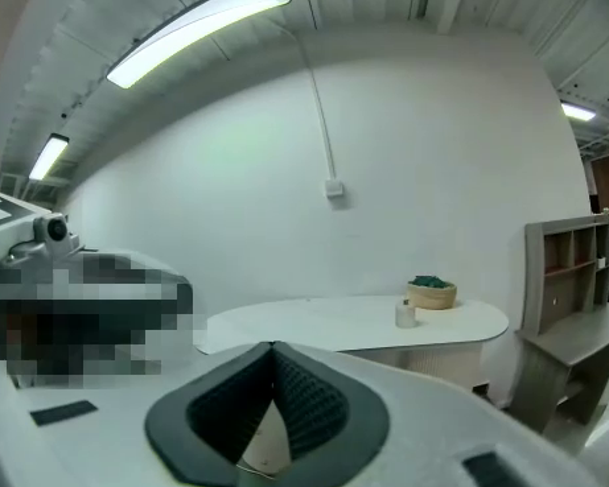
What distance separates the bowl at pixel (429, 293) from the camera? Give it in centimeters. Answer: 74.2 centimeters
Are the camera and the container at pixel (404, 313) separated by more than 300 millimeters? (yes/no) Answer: yes
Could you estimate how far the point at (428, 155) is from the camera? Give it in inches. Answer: 39.3 inches
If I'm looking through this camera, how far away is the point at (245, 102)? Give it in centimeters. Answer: 119.3 centimeters
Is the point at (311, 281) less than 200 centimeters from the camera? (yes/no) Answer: yes
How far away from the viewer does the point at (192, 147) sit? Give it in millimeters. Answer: 1276 millimeters
